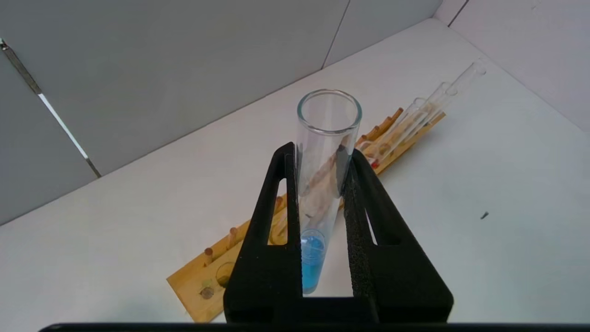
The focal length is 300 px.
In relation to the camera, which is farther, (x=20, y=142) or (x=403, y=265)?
(x=20, y=142)

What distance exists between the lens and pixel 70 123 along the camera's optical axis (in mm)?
284

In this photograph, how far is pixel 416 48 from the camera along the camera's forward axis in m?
0.667

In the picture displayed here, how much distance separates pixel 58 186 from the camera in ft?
1.101

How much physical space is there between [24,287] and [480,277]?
21.56 inches

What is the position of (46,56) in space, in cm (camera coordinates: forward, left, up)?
(22.6, 18.9, 8.2)

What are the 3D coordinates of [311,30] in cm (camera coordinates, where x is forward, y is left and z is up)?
(44.0, -2.9, 19.8)

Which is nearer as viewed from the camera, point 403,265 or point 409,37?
point 403,265

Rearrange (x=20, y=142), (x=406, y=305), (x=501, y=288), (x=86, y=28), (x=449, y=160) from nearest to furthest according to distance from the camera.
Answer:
(x=406, y=305), (x=86, y=28), (x=20, y=142), (x=501, y=288), (x=449, y=160)

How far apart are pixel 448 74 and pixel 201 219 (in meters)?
0.593

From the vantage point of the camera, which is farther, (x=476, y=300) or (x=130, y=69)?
(x=476, y=300)

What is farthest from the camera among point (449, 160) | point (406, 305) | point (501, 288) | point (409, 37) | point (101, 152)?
point (409, 37)

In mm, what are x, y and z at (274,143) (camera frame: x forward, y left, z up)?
(453, 28, 31)

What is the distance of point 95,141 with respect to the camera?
32.2 centimetres

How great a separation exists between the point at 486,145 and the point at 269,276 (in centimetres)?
60.5

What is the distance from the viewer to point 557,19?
58.6 cm

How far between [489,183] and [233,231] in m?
0.449

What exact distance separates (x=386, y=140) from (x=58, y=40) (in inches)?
13.58

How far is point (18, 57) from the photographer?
21.5 centimetres

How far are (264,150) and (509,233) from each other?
0.401 m

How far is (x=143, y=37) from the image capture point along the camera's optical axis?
0.267m

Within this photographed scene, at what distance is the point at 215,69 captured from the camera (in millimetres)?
364

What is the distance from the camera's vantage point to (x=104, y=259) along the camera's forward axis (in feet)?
1.075
